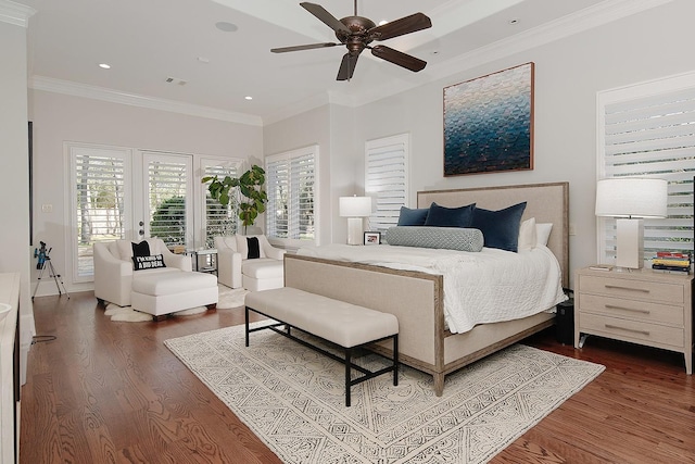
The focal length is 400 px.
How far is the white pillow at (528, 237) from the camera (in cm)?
368.2
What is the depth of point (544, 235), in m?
3.758
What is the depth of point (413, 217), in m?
4.570
